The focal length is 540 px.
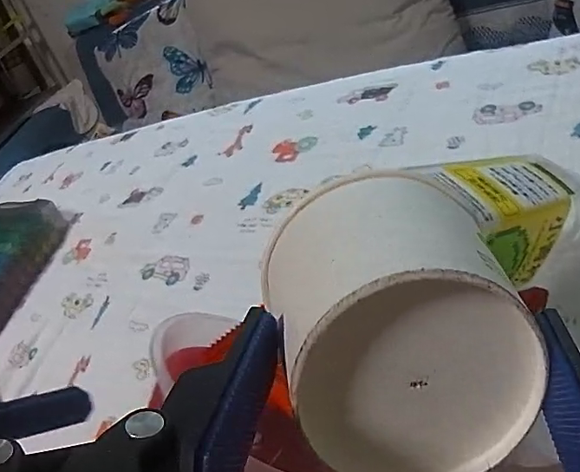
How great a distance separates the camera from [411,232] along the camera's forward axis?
113mm

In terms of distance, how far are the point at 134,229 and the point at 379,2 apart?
791 millimetres

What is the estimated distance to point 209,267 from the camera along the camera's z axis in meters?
0.399

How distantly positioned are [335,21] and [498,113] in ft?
2.586

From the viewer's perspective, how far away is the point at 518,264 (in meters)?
0.208

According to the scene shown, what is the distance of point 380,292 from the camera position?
97 mm

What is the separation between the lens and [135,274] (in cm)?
44.0

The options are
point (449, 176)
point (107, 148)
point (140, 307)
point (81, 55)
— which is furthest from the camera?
point (81, 55)

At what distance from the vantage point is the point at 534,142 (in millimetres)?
337

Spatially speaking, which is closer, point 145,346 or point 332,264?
point 332,264

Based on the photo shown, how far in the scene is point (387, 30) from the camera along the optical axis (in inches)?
41.13

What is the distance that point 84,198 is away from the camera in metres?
0.619

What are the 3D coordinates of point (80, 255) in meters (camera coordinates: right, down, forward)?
(-0.217, 0.023, 0.521)

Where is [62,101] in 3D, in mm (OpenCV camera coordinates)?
(-830, -450, 1751)

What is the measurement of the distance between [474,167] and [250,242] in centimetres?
21.7

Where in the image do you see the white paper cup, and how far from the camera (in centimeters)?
(399, 318), 9.9 centimeters

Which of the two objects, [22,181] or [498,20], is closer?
[22,181]

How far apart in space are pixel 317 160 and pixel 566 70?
0.730 feet
